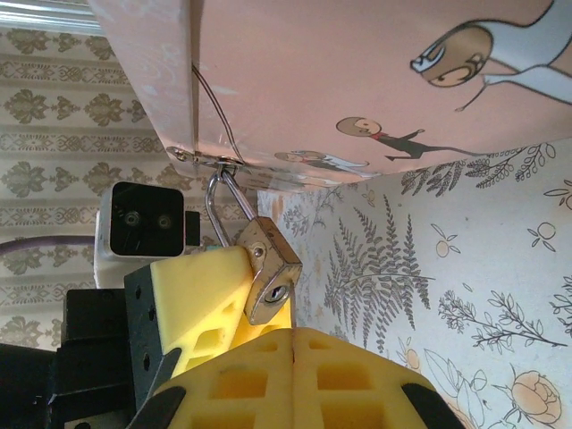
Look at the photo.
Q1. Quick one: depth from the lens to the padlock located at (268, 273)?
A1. About 4.5 inches.

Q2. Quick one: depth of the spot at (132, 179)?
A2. About 27.2 inches.

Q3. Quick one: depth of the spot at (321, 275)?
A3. About 12.8 inches.

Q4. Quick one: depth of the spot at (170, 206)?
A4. About 7.9 inches.

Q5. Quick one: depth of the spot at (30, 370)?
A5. About 7.3 inches.

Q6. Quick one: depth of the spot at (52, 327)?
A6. About 24.6 inches.

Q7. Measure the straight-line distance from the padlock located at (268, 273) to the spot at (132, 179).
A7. About 25.9 inches.

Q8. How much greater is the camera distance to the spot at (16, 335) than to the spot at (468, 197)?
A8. About 18.3 inches.

